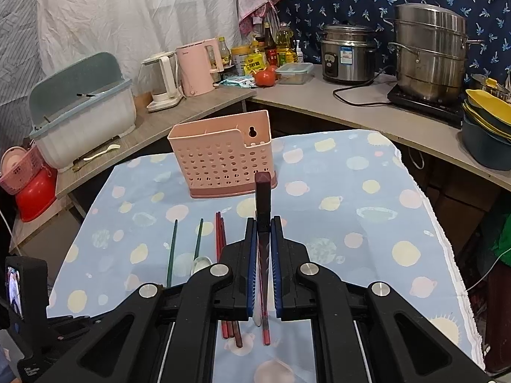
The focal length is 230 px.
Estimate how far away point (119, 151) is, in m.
0.598
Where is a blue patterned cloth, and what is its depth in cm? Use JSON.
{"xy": [364, 0], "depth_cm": 81.8}
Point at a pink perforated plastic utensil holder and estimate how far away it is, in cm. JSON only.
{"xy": [220, 152], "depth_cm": 40.9}
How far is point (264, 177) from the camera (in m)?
0.105
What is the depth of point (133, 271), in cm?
33.0
